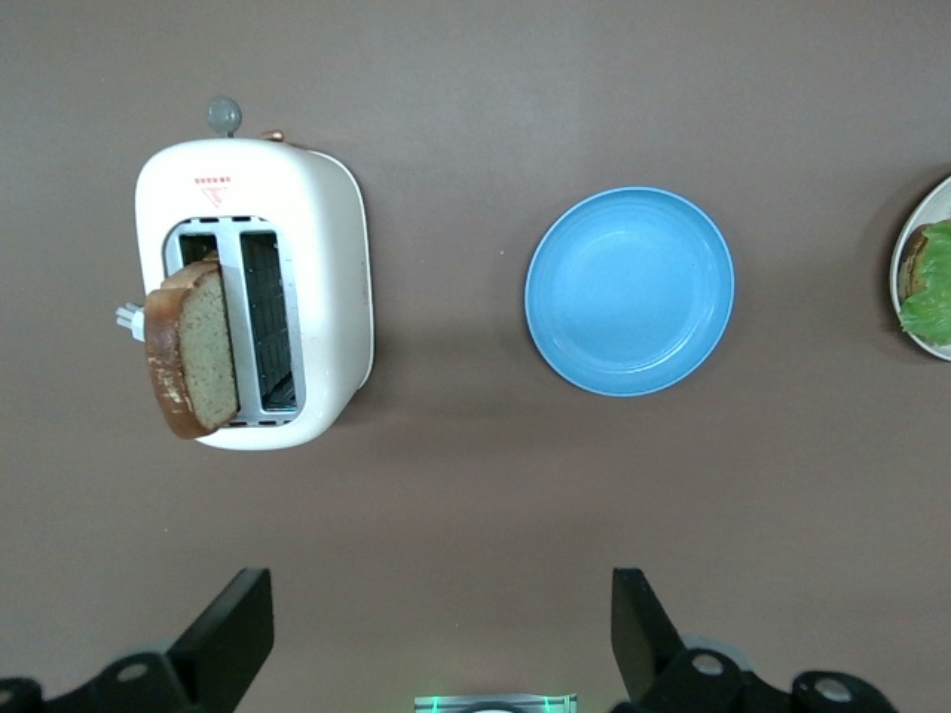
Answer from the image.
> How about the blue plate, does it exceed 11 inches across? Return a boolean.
false
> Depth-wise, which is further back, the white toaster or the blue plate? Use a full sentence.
For the white toaster versus the blue plate, the deeper object is the blue plate.
